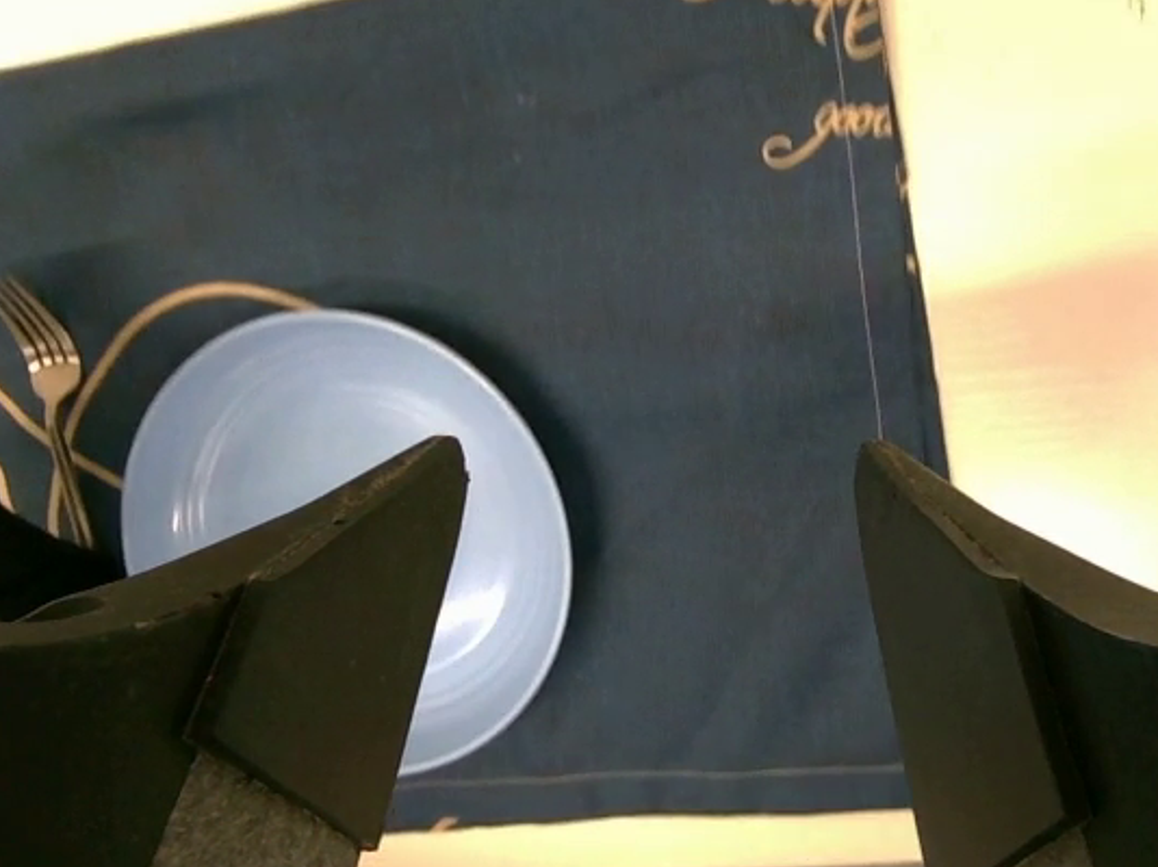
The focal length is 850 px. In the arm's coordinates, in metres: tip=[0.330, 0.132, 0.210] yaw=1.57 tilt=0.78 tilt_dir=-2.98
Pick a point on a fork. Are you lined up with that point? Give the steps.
Fork: pixel (46, 345)
Going straight down, the gripper lands at: (758, 352)
Offset right in the image ≈ -0.320 m
Offset up in the image ≈ -0.001 m
Image right, in the arm's axes = (cos(yaw), sin(yaw)) = (cos(1.57), sin(1.57)) = (0.001, 1.000)
Image up, in the arm's axes = (-sin(yaw), cos(yaw)) = (-1.000, 0.001)
Move = offset right * image right + offset up * image up = -0.320 * (0.001, 1.000) + (-0.001) * (-1.000, 0.001) = (0.001, -0.320) m
Goal = tip + move = (0.330, 0.132) + (0.001, -0.320) = (0.331, -0.188) m
Length of the move = sqrt(0.001^2 + (-0.320)^2) = 0.320 m
Lined up (within 0.02 m)? 0.320 >= 0.02, so no
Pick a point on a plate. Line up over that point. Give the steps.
Plate: pixel (302, 399)
Going straight down, the gripper lands at: (758, 352)
Offset right in the image ≈ -0.194 m
Offset up in the image ≈ -0.023 m
Image right, in the arm's axes = (cos(yaw), sin(yaw)) = (cos(1.57), sin(1.57)) = (0.001, 1.000)
Image up, in the arm's axes = (-sin(yaw), cos(yaw)) = (-1.000, 0.001)
Move = offset right * image right + offset up * image up = -0.194 * (0.001, 1.000) + (-0.023) * (-1.000, 0.001) = (0.023, -0.194) m
Goal = tip + move = (0.330, 0.132) + (0.023, -0.194) = (0.353, -0.062) m
Length of the move = sqrt(0.023^2 + (-0.194)^2) = 0.195 m
Lined up before moving (within 0.02 m)? 0.195 >= 0.02, so no
